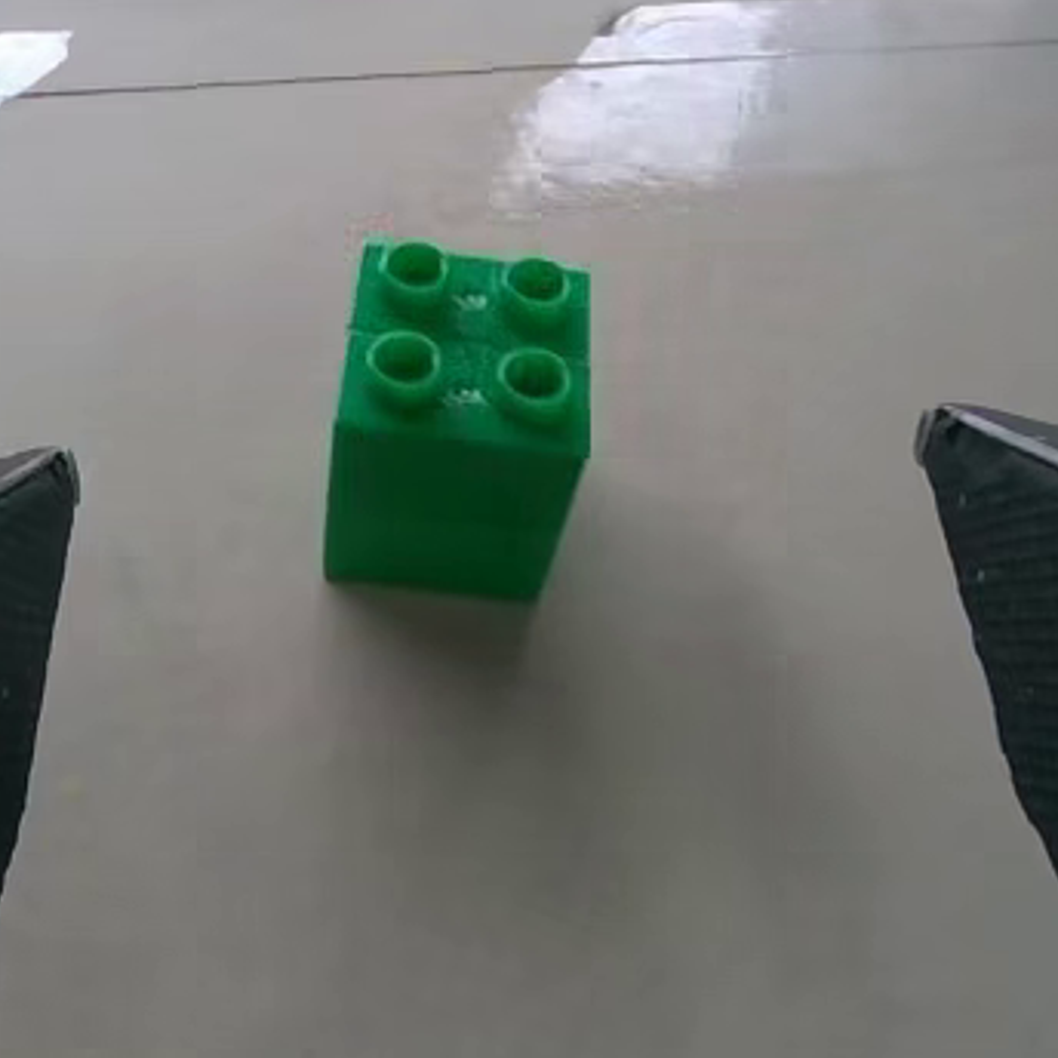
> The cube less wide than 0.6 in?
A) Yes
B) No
B)
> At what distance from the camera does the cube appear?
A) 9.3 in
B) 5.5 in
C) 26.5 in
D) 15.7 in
B)
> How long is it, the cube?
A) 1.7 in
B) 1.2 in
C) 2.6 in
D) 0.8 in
A)
